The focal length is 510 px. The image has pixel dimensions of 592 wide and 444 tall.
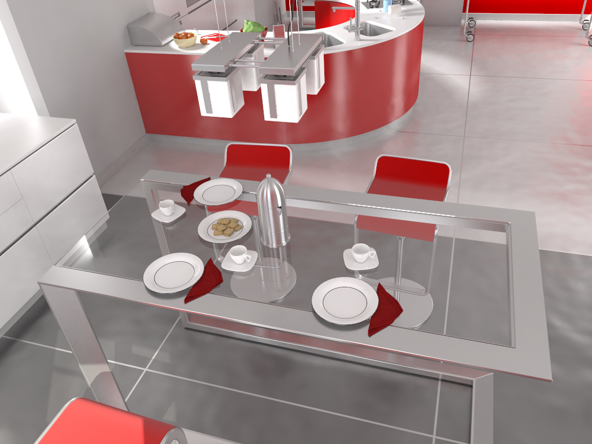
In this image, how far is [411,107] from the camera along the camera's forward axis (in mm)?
5111

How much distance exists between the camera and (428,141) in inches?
179

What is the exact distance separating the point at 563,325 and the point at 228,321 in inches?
73.2

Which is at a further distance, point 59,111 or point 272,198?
point 59,111

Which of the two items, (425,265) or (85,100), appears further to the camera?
(85,100)

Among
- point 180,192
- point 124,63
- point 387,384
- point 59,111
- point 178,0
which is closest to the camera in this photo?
point 180,192

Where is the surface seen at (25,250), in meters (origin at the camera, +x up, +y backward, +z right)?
(-0.17, -3.03, -1.60)

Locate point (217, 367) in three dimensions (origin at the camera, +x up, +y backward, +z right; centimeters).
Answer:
(-77, -272, -42)

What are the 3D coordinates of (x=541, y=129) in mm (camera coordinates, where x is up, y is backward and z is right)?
(827, -4598, 2201)

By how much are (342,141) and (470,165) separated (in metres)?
1.11

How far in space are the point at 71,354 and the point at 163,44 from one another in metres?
2.75

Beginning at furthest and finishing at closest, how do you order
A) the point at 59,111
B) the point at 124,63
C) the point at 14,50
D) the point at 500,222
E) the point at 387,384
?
the point at 124,63
the point at 59,111
the point at 14,50
the point at 387,384
the point at 500,222

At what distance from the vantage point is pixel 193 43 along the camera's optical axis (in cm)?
434

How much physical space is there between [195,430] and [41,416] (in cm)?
80

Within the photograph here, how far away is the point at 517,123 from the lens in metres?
4.73

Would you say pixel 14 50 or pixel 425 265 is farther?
pixel 14 50

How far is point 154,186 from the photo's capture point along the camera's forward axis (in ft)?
7.61

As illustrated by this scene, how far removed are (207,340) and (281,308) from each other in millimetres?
1355

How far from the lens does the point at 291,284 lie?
1.74 metres

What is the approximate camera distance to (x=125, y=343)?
290 centimetres

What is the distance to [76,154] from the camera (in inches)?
131

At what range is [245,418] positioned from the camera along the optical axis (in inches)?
97.0

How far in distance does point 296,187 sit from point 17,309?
6.38 ft
